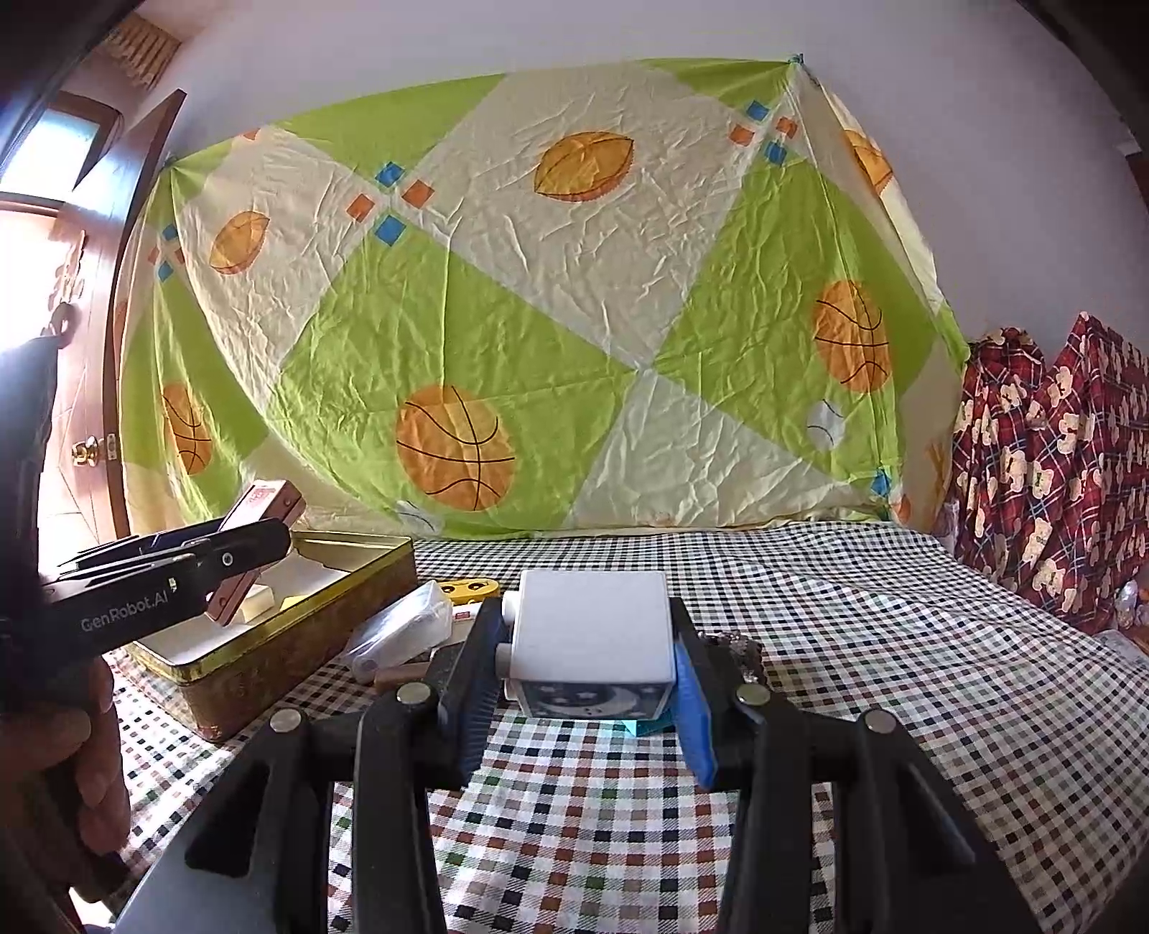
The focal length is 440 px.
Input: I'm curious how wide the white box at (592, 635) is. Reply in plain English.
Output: The true width of the white box at (592, 635) is 0.038m.
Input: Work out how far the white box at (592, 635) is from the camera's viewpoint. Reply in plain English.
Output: The range from the camera to the white box at (592, 635) is 0.099m.
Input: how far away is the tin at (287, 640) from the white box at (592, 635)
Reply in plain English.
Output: The tin at (287, 640) lies at a distance from the white box at (592, 635) of about 0.246m.
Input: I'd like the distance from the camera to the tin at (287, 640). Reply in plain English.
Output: The tin at (287, 640) appears at a camera distance of 0.234m.
